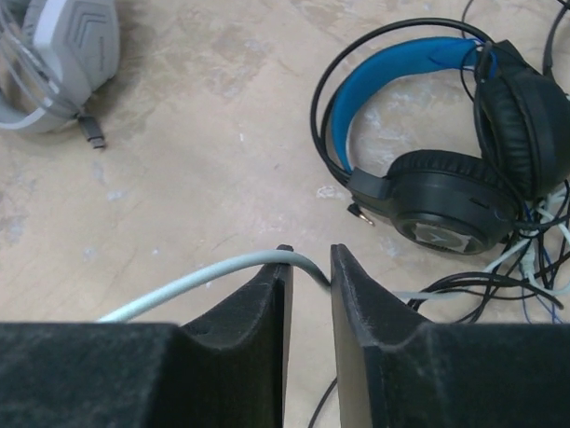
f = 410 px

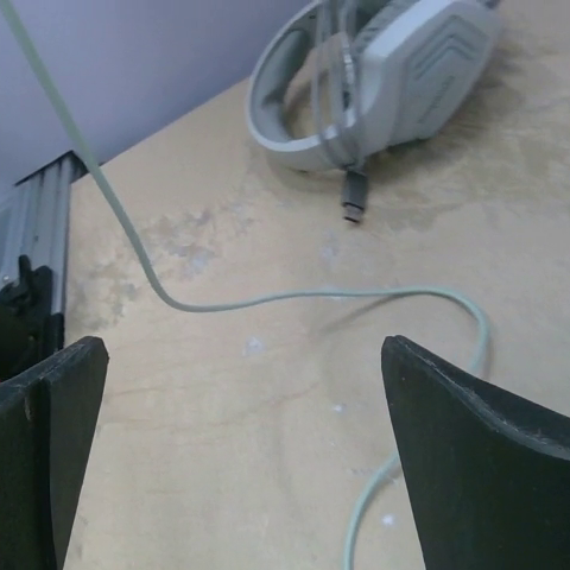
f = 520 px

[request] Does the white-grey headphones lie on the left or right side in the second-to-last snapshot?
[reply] left
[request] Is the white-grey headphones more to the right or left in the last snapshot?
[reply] right
